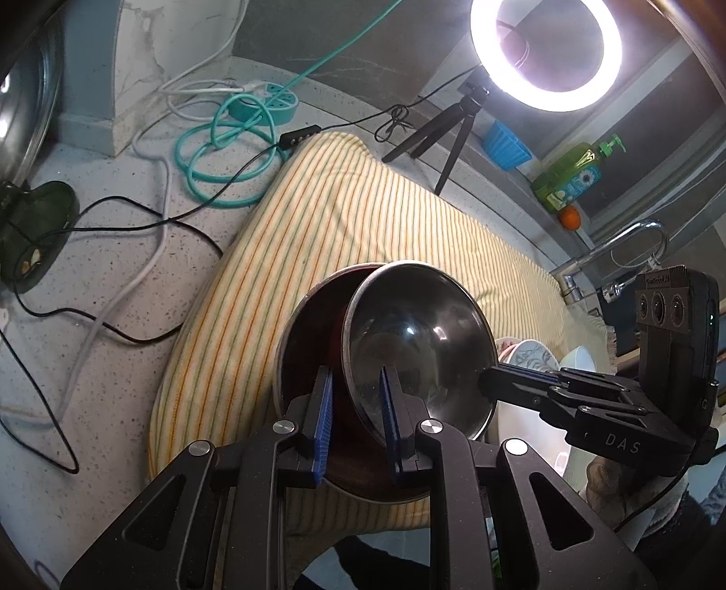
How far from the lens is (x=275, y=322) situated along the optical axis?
0.662 feet

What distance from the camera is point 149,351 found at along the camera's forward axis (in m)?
0.171

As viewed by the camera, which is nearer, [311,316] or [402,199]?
[311,316]

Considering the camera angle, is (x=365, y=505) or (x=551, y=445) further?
(x=551, y=445)

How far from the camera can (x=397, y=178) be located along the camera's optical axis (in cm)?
35.8

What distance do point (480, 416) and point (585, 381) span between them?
0.088m

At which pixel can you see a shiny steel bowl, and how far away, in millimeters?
[418, 345], 178 millimeters

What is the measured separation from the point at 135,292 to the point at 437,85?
62.6cm

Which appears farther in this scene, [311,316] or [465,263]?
[465,263]

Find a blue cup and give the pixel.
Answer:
[504,145]

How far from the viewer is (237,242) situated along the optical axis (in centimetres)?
21.3

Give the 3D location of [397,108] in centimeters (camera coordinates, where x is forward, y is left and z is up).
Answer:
(33.6, -5.7, 28.4)

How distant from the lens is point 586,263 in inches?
17.03

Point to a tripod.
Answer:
(545, 50)

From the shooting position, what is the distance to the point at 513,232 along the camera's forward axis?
0.560 metres

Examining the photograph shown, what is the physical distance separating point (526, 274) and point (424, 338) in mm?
366

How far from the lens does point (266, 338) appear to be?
0.194 m

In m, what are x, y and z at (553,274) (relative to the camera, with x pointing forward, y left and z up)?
(0.498, -0.425, 0.060)

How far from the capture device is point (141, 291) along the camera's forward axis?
0.603 ft

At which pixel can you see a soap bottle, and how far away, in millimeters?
(576, 173), 421 millimeters

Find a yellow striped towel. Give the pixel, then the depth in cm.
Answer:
(363, 204), 29.8 cm

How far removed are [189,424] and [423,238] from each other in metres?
0.300

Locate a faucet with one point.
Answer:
[626, 236]
